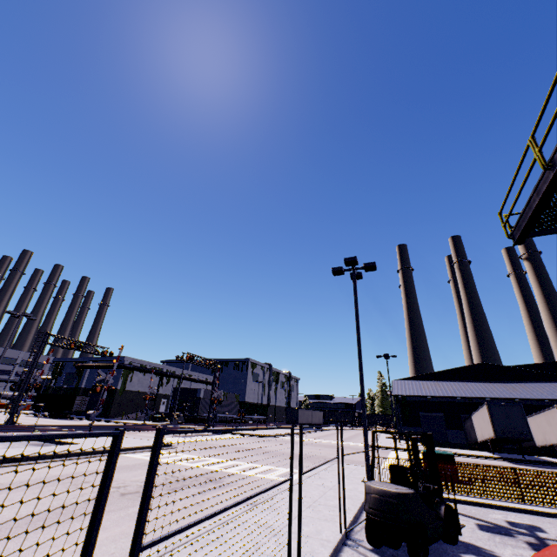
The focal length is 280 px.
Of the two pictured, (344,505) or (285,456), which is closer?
(344,505)

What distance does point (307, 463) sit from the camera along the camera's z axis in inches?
663

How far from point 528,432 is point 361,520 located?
83.2 feet

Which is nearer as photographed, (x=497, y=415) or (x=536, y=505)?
(x=536, y=505)

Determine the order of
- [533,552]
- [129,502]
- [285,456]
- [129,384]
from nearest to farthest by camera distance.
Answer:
[533,552] < [129,502] < [285,456] < [129,384]

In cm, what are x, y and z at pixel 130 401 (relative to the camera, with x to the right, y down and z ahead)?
(-2852, 2367, 5353)

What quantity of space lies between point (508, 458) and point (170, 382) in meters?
59.4

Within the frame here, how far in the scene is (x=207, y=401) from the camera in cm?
4731

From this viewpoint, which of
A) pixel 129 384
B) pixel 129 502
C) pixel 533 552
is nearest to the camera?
pixel 533 552

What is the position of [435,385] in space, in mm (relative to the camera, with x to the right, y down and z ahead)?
(21681, 14714, 38438)

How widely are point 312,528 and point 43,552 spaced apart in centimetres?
531

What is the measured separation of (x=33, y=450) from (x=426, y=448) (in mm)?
17960

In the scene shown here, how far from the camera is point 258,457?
1802cm

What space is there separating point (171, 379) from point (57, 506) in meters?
61.0

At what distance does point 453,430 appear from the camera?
3722 centimetres

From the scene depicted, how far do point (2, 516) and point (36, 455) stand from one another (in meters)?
7.83

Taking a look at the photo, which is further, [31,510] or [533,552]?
[31,510]

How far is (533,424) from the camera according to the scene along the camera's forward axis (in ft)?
93.2

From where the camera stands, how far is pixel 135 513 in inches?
288

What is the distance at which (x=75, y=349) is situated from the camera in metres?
32.0

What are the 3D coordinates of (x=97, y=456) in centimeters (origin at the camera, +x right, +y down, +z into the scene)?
(-957, 939, 1470)

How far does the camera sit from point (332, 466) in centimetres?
1473

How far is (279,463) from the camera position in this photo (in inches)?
639
